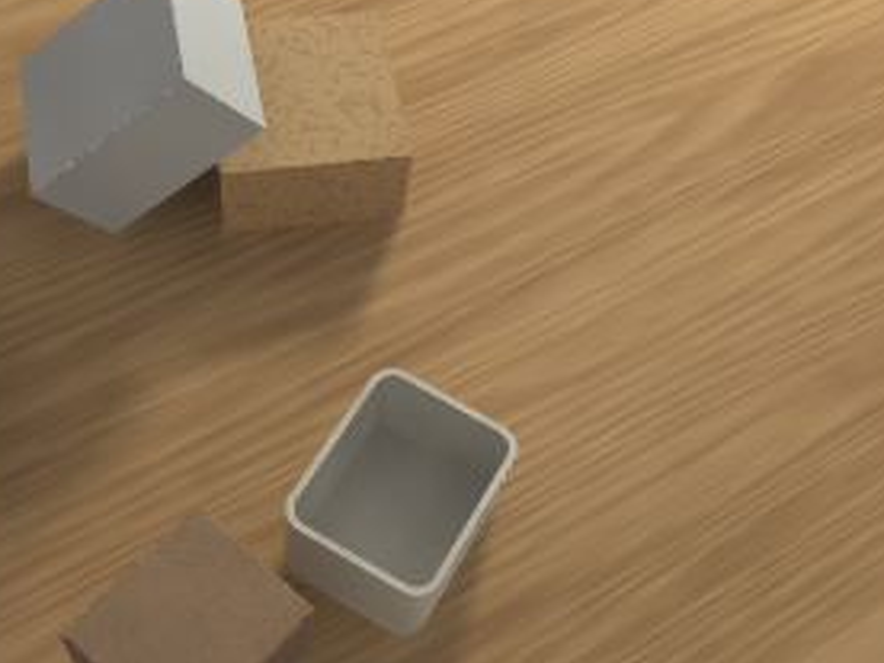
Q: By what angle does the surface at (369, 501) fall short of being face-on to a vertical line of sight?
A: 0°
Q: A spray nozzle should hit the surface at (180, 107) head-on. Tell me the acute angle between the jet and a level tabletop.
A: 1°
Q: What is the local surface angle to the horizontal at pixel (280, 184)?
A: 89°
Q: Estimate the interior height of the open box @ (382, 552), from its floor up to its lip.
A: 4.2 centimeters
